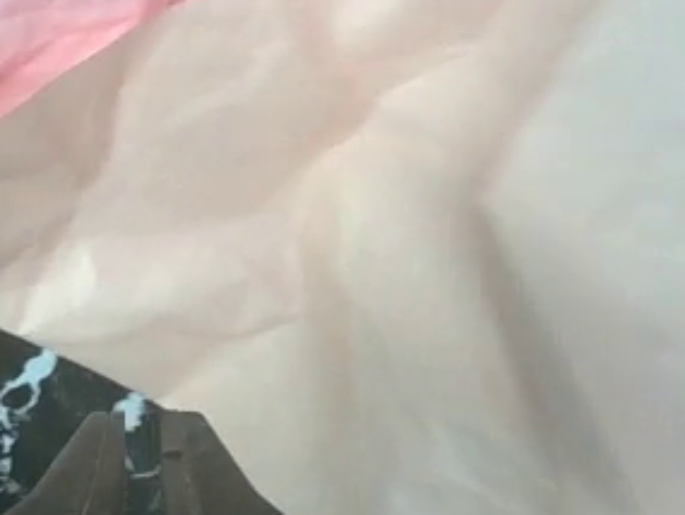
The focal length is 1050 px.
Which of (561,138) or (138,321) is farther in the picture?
(138,321)

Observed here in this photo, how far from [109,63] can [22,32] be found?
0.02 metres

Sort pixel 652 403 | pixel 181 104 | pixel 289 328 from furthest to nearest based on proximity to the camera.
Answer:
pixel 289 328
pixel 181 104
pixel 652 403

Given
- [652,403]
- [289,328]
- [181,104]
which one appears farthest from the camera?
[289,328]

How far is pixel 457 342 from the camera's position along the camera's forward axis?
222mm

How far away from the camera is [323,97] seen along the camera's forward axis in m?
0.23

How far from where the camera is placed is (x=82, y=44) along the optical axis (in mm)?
198

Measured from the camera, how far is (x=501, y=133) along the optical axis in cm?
21.4

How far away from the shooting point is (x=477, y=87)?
218 millimetres

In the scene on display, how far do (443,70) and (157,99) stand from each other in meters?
0.06

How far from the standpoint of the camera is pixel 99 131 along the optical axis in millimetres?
212

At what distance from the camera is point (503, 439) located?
21.8cm

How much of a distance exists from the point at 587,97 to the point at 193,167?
0.08 meters

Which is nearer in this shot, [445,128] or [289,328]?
[445,128]

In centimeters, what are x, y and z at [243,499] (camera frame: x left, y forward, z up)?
(1.0, 10.4, -2.4)

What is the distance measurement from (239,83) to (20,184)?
1.98 inches

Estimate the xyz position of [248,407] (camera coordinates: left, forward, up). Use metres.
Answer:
(0.023, 0.253, -0.037)

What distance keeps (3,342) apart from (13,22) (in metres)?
0.14

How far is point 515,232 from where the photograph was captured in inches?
8.17

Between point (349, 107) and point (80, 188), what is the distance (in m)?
0.06

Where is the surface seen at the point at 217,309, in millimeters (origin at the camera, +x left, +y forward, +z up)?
(30, 240, -12)

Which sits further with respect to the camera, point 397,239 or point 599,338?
point 397,239

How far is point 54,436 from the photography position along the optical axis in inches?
11.90
